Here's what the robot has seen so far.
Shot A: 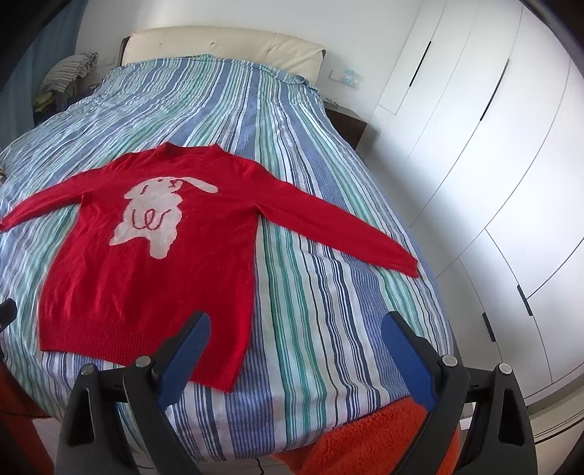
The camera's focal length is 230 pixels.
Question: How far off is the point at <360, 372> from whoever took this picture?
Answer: About 260 mm.

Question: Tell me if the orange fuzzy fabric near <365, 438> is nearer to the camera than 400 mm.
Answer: Yes.

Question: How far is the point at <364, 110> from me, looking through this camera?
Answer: About 1702 mm.

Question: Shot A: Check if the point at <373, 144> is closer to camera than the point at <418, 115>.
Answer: No.

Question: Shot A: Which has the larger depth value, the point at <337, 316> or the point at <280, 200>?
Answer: The point at <280, 200>.

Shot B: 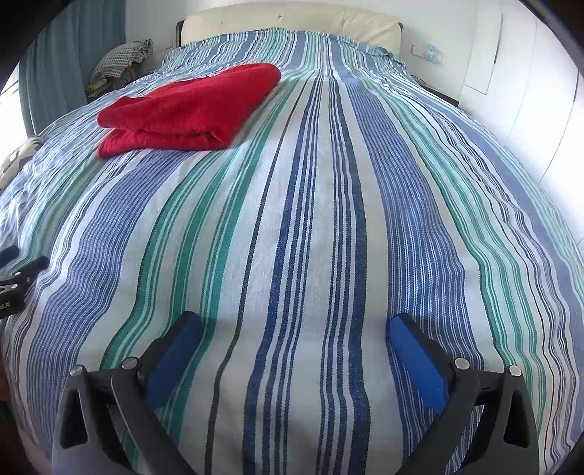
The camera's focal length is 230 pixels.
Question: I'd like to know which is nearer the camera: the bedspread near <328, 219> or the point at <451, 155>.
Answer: The bedspread near <328, 219>.

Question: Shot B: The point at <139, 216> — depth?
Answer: About 111 mm.

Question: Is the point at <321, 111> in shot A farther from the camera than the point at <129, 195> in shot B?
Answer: Yes.

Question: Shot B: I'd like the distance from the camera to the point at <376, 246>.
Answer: About 114 mm.

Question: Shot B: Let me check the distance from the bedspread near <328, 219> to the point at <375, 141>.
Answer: About 124 mm.

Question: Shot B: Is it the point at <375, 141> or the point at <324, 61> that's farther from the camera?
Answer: The point at <324, 61>.

